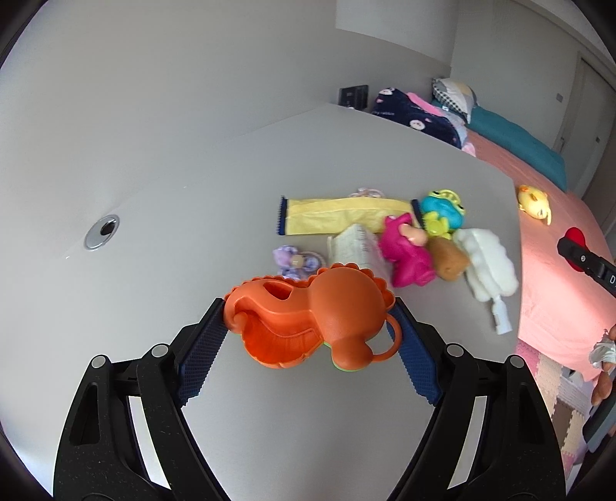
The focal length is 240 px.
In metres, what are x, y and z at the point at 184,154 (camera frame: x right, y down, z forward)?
(-0.200, -0.147, 0.325)

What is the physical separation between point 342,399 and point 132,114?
0.388 meters

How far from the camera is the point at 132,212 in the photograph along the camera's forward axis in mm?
252

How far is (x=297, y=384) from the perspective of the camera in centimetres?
14.2

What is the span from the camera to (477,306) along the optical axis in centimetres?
18.1

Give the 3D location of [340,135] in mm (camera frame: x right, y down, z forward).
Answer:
(56, -201, 397)

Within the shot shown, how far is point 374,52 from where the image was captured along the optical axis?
1.865 ft

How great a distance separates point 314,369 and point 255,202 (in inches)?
7.39

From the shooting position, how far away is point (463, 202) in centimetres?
28.7

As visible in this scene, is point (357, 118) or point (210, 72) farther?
point (357, 118)

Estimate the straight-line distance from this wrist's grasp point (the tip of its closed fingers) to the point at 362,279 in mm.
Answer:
40

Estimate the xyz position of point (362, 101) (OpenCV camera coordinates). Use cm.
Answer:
(17.4, -47.2, 66.1)

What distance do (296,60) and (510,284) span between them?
0.522 m

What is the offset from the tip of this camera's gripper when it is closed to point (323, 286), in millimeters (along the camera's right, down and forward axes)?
(6, -17, -29)

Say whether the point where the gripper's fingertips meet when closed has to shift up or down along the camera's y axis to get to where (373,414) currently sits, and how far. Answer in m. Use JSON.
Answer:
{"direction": "down", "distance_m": 0.079}

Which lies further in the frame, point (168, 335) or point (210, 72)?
point (210, 72)

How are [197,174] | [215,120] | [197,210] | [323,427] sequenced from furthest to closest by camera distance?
[215,120], [197,174], [197,210], [323,427]

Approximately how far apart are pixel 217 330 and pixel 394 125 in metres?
0.539

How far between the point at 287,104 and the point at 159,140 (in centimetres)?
28.5

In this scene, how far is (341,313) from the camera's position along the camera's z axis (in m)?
0.093

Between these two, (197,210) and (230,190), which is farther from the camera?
(230,190)

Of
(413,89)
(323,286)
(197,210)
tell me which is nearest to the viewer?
(323,286)

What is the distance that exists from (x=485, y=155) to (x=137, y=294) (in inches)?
65.61

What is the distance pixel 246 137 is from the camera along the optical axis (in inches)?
15.27

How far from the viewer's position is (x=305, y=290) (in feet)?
0.344

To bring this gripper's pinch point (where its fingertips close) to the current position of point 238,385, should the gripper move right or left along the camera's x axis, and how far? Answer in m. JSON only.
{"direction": "left", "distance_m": 0.049}

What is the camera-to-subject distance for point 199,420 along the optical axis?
118 mm
